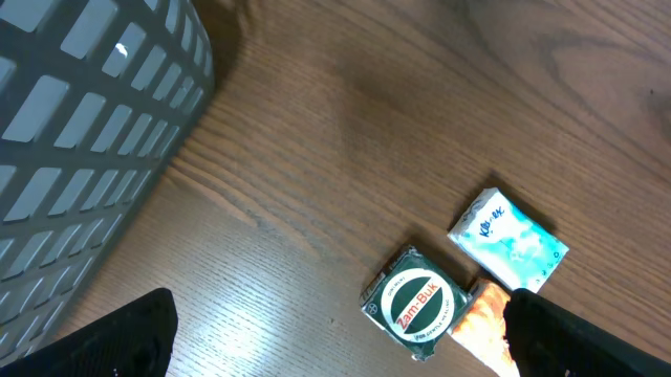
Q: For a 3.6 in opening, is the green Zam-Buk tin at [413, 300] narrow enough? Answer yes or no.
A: Yes.
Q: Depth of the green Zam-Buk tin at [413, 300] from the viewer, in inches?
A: 10.3
